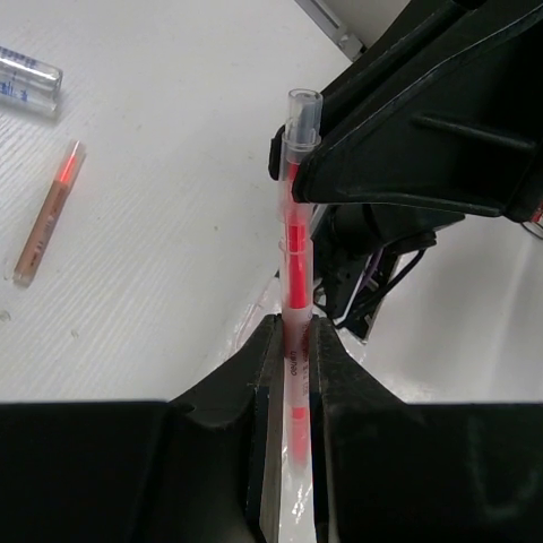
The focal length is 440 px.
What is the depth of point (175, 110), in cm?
41.0
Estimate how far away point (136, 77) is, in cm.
39.4
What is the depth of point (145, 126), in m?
0.390
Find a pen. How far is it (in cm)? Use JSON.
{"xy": [63, 180], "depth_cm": 33.6}
